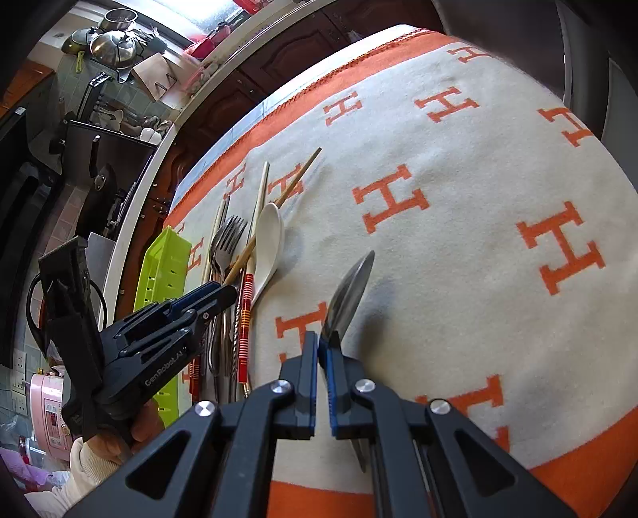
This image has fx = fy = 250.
[request] Estimate the true distance between the spot at (x=350, y=188) and the spot at (x=274, y=252). Reply in plain English.
[reply] About 7.7 centimeters, straight-line.
[request] I want to know how far the spot at (x=231, y=242) is from the camera. Reply in plain English.
[reply] It's about 24.3 centimeters away.
[request] Length of the straight line joining the spot at (x=231, y=242) and the spot at (x=271, y=225)? Reply in plain English.
[reply] 8.2 centimeters
[request] Quick one: depth of the spot at (x=256, y=420)? Reply in plain English.
[reply] It's about 6.3 centimeters away.
[request] i need the depth for the spot at (x=485, y=277)
Reply in plain English.
[reply] Looks like 10.6 centimeters.
[request] What depth does the camera see the spot at (x=271, y=225) at? Reply in plain English.
[reply] About 18.3 centimeters from the camera.
